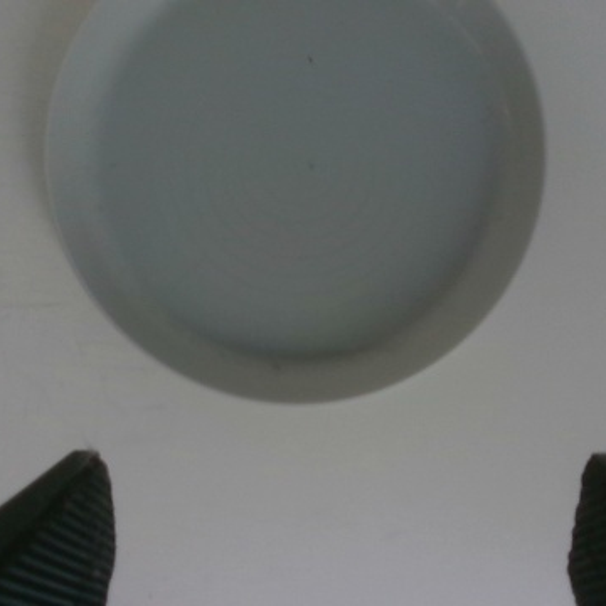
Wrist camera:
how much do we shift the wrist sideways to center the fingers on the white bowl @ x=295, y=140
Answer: left by 11 millimetres
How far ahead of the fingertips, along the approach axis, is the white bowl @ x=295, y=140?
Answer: 204 millimetres
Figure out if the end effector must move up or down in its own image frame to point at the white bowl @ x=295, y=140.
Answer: up
